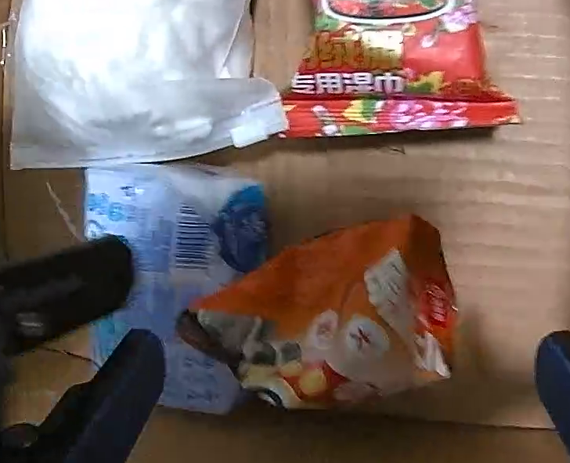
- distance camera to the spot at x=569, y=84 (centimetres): 14
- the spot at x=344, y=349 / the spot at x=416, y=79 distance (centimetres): 8
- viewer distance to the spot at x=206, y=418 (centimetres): 19
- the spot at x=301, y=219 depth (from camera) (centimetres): 18
